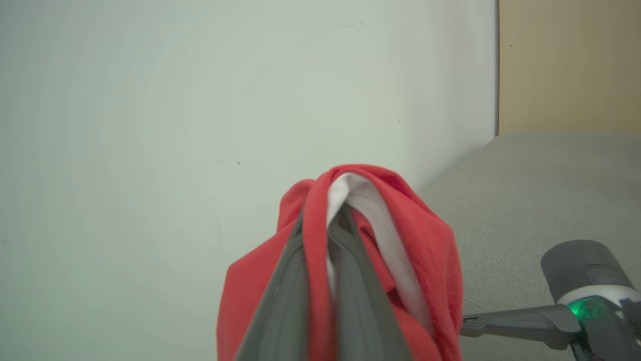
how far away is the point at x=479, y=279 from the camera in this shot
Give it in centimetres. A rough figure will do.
~43 cm.

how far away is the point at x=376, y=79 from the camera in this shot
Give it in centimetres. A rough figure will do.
~74 cm.

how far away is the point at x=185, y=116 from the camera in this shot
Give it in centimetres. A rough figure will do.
~44 cm.

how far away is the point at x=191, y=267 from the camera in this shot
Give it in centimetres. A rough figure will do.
~49 cm.

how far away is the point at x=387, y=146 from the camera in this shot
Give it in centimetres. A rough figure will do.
~82 cm.

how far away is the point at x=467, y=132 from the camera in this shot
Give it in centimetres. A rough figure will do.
~110 cm.

